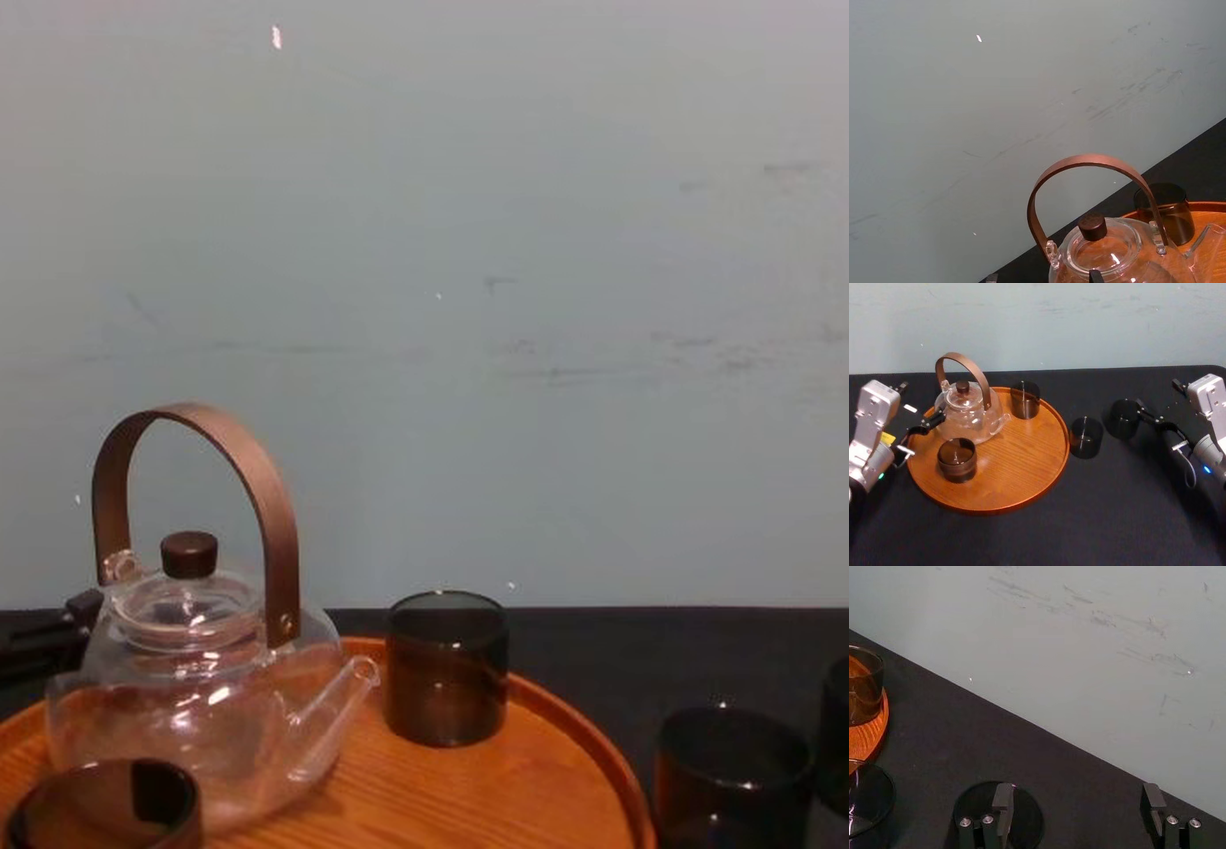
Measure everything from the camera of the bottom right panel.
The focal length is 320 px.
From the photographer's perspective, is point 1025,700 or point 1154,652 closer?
point 1154,652

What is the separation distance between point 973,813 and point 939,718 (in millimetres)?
175

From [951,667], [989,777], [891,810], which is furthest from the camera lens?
[951,667]

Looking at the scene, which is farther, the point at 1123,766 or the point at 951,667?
the point at 951,667

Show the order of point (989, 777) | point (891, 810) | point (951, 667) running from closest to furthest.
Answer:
point (891, 810)
point (989, 777)
point (951, 667)

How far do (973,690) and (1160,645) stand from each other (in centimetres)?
26.9

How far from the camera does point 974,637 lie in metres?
0.45

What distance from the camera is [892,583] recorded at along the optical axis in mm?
469

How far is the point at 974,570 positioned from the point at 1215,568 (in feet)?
0.94

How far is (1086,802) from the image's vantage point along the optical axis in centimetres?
34.4

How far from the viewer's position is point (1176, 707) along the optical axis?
37.6cm

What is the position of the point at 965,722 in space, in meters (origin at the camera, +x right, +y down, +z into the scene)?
(-0.088, 0.019, 0.403)

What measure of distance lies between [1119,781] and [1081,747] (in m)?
0.07

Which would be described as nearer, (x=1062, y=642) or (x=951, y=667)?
(x=1062, y=642)

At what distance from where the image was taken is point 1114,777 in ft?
1.30

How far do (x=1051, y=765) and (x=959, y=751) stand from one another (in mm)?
105

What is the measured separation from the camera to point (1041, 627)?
1.333ft

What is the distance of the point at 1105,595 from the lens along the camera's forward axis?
363 mm

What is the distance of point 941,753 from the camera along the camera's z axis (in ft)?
1.13

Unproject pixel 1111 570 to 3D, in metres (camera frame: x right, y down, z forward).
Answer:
(0.084, -0.155, 0.351)

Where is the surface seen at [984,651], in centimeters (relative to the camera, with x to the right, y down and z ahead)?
(-7.4, -7.8, 45.0)

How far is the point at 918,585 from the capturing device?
45.4cm
